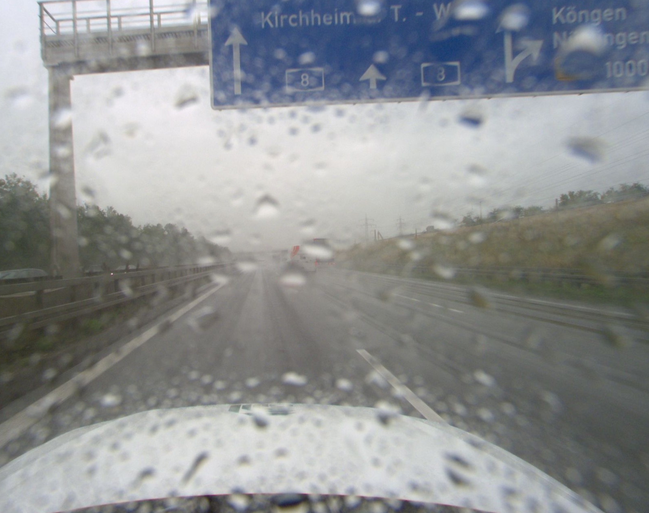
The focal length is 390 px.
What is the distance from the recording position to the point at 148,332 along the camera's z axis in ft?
25.2

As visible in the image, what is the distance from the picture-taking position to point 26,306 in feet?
22.1

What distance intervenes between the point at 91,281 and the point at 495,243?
30.5 meters

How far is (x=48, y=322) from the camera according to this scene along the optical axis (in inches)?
246

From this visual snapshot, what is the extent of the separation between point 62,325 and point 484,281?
2116 centimetres

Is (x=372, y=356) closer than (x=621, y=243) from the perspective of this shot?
Yes

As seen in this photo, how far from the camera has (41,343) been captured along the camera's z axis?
5.93 metres

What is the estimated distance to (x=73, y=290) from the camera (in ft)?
25.7

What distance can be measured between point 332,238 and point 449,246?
1598cm

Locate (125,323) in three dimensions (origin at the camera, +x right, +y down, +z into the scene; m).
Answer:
(-5.07, 1.67, 9.19)

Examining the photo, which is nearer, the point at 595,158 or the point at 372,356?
the point at 372,356

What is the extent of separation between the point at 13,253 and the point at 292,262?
34.7 m

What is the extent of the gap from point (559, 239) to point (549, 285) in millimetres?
8780

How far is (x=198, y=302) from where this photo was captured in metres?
13.1

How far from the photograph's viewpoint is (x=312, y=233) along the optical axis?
5099 cm

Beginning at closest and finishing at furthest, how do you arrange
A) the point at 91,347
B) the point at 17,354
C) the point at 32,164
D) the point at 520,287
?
the point at 17,354 → the point at 32,164 → the point at 91,347 → the point at 520,287

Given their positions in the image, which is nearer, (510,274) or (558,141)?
(558,141)

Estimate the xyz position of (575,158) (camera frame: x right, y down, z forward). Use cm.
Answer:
(680, -272, 1250)

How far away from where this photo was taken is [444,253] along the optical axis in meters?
39.4

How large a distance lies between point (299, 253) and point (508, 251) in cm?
1421

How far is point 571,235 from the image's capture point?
2632cm

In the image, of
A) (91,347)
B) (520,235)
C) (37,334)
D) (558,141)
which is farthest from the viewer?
(520,235)

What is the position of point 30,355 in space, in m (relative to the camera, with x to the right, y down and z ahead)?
(-4.75, 1.58, 5.57)
